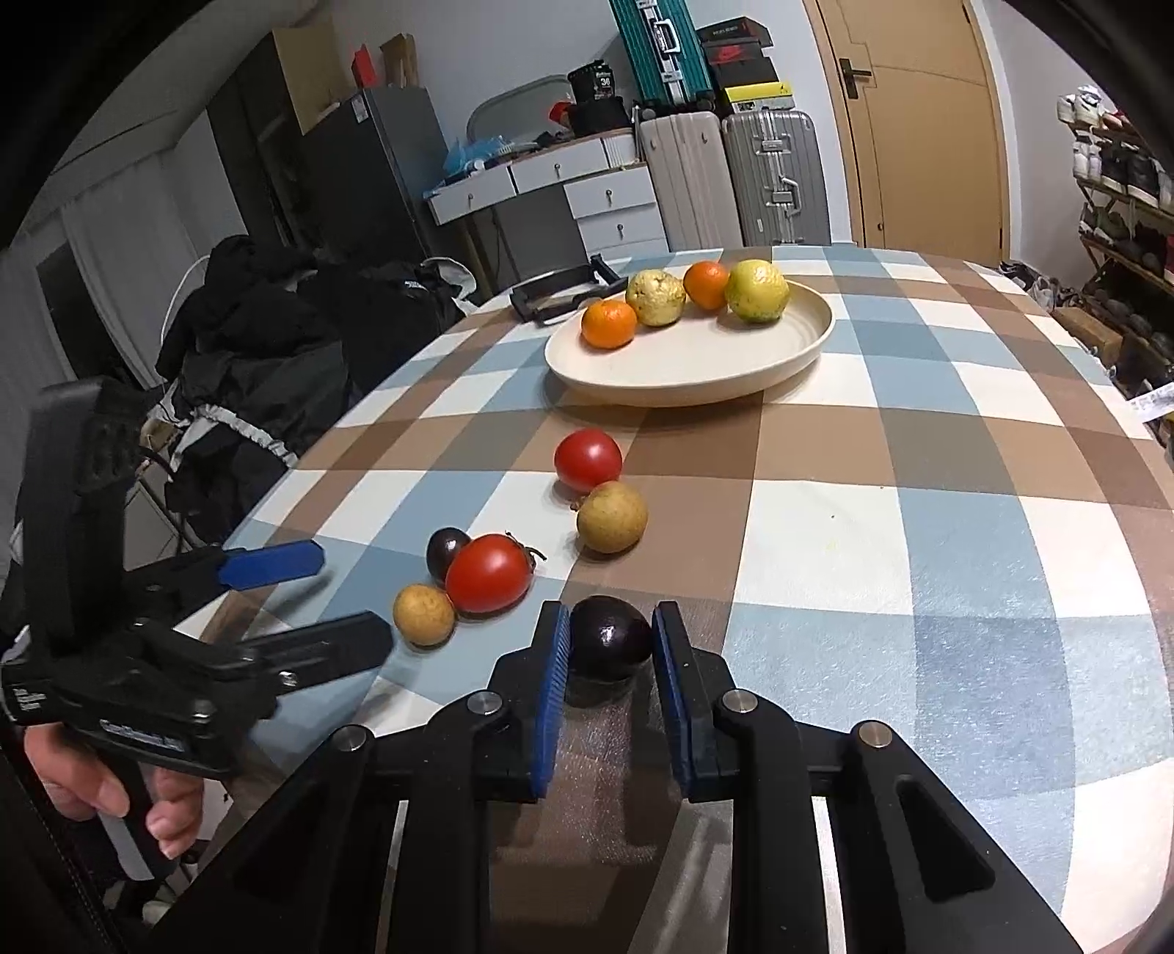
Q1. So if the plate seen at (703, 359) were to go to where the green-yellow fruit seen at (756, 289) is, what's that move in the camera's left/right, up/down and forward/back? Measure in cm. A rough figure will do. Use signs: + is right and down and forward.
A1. [+4, -5, -1]

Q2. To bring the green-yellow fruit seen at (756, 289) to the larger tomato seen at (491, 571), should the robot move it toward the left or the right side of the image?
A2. left

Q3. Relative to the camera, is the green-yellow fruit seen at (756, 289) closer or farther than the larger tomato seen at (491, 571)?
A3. farther

